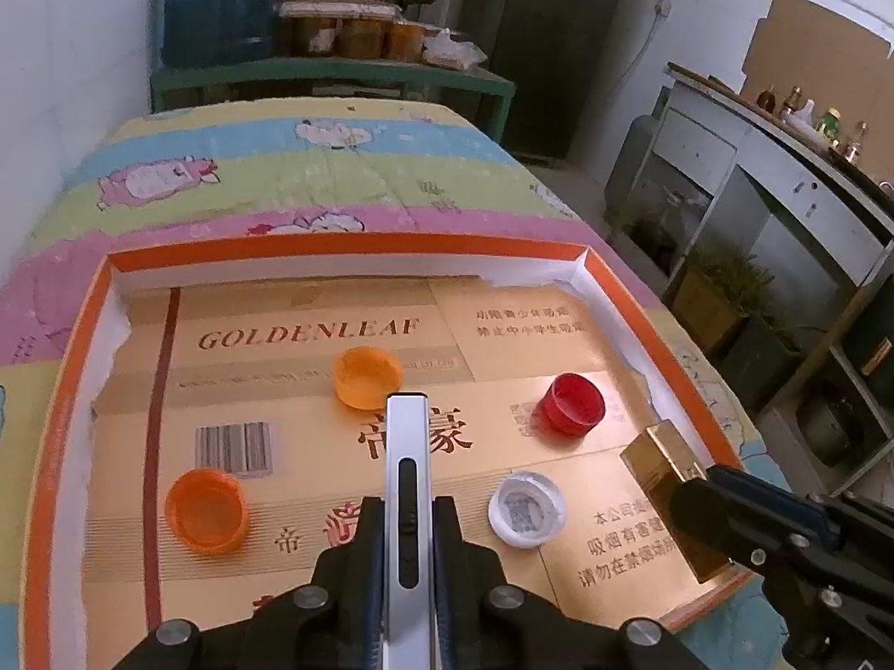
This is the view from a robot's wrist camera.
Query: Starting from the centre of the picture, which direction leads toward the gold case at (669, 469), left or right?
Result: right
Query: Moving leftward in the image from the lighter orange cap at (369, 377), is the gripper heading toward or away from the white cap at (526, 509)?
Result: away from
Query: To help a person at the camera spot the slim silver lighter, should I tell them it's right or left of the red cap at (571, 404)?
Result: left
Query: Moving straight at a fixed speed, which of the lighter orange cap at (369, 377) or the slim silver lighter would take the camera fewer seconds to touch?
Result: the slim silver lighter
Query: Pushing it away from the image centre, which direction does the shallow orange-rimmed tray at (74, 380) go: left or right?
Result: left
